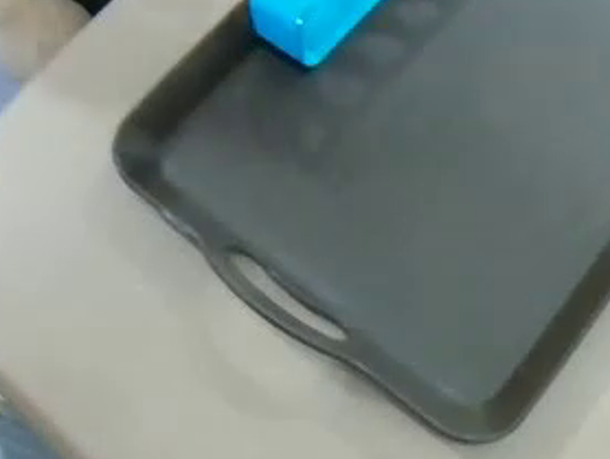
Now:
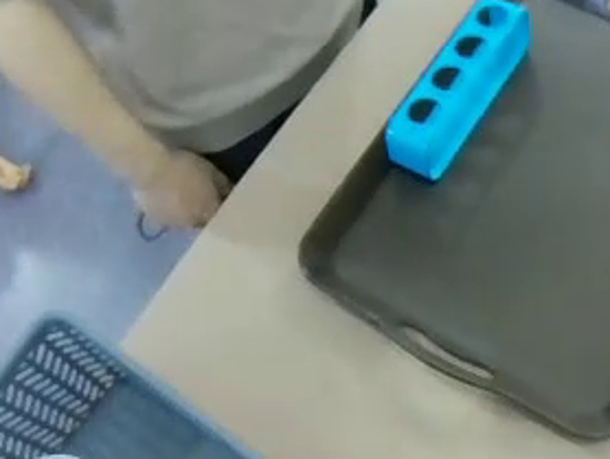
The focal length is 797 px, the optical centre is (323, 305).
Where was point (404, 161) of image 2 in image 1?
[271, 35]
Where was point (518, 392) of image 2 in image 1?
[376, 361]
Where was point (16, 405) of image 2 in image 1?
out of view
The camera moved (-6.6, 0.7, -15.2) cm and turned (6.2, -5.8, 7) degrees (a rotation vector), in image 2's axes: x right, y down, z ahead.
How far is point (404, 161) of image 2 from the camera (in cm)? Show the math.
Match in image 1: (271, 35)
Lens distortion: too large to triangulate
Depth ≈ 64.5 cm
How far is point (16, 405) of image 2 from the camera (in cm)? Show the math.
Match in image 1: out of view, so can't triangulate
Depth ≈ 55.8 cm
